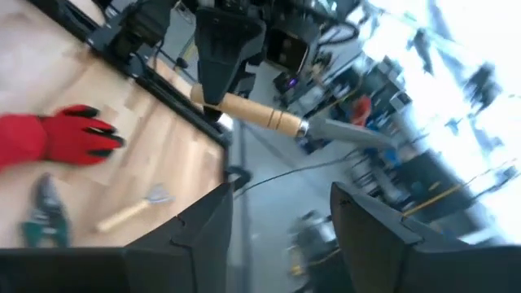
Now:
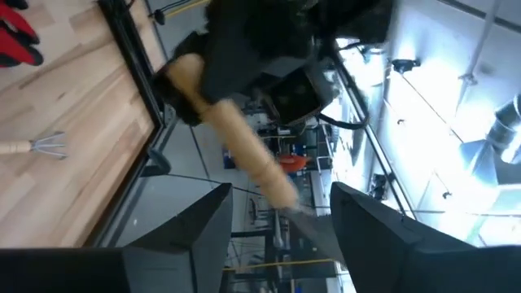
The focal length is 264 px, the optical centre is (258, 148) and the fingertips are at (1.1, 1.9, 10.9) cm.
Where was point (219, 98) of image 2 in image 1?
[222, 96]
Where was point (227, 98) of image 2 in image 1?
[226, 92]
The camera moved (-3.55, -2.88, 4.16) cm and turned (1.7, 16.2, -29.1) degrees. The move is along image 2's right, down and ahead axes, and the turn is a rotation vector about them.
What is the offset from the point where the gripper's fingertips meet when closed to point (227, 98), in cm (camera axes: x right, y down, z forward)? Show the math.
Same point in image 1: (226, 92)
Lens distortion: small
With the camera's turn undone = (226, 92) rotated by (-1.7, -16.2, 29.1) degrees = (182, 69)
Shift in x = 182 - 227 = -45 px
Pixels from centre = 182 - 258 = -76 px
Depth = (focal length * move right - pixels from centre * move ahead) / shift = (264 * (-3.55) - (-76) * 4.16) / (-45) = (-937.2 - (-316.16)) / (-45) = -621.04 / (-45) = 13.8 cm
Right of the camera = (x - centre x) * depth / focal length = (227 - 258) * 13.8 / 264 = -1.6 cm
Down from the camera = (y - centre y) * depth / focal length = (98 - 148) * 13.8 / 264 = -2.6 cm
From the fingertips = (right, down, depth) - fingertips = (-1.6, -2.6, 13.8) - (1.1, 1.9, 10.9) = (-2.7, -4.5, 2.9) cm
Is that point where the fingertips would close? no
